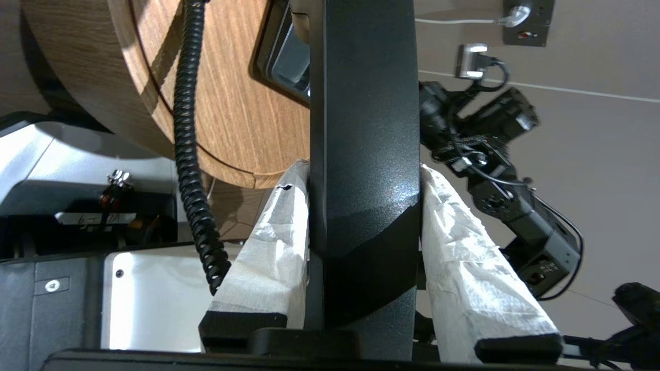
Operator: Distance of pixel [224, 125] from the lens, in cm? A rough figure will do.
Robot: 33 cm.
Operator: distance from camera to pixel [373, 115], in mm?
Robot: 100 mm.
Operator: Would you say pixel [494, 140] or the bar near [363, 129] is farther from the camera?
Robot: Pixel [494, 140].
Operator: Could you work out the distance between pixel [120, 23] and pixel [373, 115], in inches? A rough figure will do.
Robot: 9 in.
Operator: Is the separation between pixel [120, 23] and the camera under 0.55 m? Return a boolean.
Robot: True
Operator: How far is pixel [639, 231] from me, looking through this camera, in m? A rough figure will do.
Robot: 0.75 m.
